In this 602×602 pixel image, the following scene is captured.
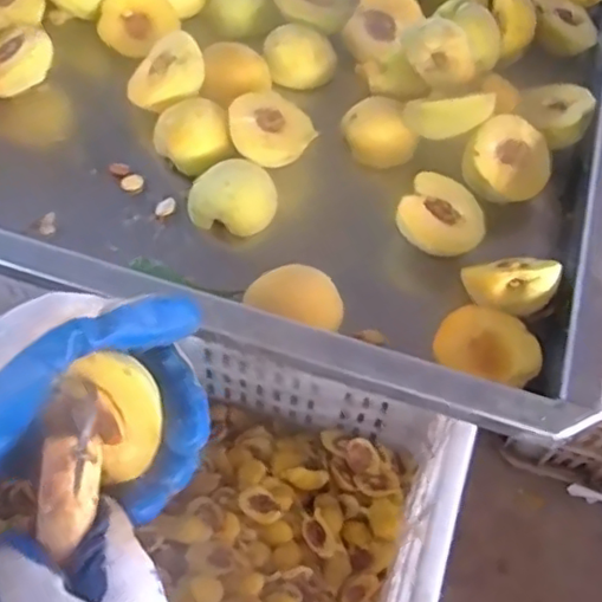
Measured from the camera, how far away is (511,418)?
1.198ft

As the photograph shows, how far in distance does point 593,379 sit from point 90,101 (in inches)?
16.76

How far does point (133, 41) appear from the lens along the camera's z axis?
1.854 feet

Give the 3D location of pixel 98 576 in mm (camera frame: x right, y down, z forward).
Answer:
(-76, 104, 269)

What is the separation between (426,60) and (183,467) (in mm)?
342

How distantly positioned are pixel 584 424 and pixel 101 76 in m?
0.458

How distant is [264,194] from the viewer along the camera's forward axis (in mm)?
496

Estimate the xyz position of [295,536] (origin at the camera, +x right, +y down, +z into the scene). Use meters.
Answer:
(-0.005, 0.219, 0.657)

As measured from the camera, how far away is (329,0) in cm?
57.6

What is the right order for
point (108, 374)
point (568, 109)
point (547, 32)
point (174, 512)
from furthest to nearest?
point (174, 512)
point (547, 32)
point (568, 109)
point (108, 374)

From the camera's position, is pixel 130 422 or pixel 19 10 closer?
pixel 130 422

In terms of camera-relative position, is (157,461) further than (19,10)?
No

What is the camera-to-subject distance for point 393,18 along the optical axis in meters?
0.567

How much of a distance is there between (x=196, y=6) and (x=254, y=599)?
50.4cm

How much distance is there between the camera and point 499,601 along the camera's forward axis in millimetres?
756

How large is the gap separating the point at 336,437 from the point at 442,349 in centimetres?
33.5

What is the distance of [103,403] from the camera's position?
30.7 centimetres

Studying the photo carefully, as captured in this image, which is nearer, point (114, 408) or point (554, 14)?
point (114, 408)

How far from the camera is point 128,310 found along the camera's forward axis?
12.32 inches

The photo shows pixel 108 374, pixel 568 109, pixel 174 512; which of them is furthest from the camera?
pixel 174 512

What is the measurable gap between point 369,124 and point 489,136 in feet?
0.290

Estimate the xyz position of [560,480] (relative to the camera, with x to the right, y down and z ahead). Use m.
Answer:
(0.304, 0.211, 0.826)

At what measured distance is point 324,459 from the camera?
71.5 centimetres
